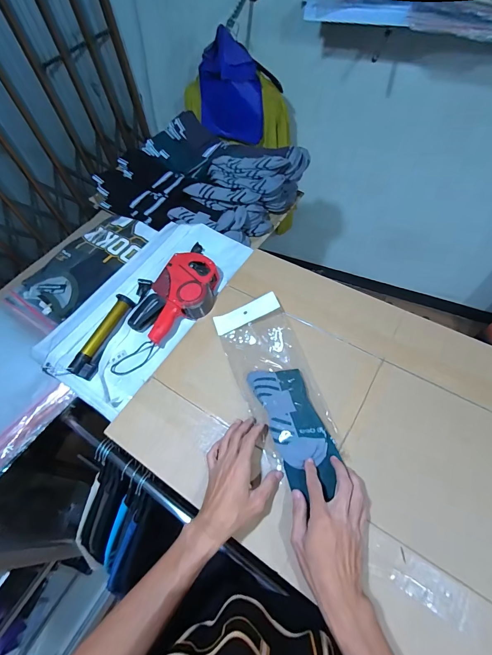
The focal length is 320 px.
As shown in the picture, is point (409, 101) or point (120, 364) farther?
point (409, 101)

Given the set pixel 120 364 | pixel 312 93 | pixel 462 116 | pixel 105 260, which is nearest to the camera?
pixel 120 364

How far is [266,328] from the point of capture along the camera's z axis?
62.7cm

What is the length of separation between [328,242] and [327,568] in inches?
64.17

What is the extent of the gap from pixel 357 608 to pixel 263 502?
15.6 centimetres

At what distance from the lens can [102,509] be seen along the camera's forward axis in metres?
0.749

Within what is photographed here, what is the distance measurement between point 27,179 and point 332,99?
1.463 metres

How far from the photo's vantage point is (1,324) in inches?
32.34

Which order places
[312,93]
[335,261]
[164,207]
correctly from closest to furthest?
1. [164,207]
2. [312,93]
3. [335,261]

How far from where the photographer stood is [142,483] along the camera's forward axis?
0.657m

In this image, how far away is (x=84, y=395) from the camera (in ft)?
2.046

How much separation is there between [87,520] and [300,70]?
1.728 metres

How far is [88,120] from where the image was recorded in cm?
164.0

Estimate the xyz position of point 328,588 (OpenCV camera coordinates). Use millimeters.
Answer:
(98, 313, 382)

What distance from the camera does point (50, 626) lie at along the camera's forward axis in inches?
36.36

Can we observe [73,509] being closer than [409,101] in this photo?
Yes

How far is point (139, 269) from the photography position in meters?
0.761

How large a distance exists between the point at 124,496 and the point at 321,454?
51.2cm

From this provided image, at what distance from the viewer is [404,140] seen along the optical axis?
4.533ft

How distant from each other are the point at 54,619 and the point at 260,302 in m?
1.118

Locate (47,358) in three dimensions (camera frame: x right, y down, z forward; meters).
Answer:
(-0.406, 0.064, 0.652)

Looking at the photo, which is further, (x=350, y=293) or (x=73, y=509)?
(x=73, y=509)

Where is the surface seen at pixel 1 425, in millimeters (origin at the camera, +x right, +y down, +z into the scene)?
(-522, 210, 681)
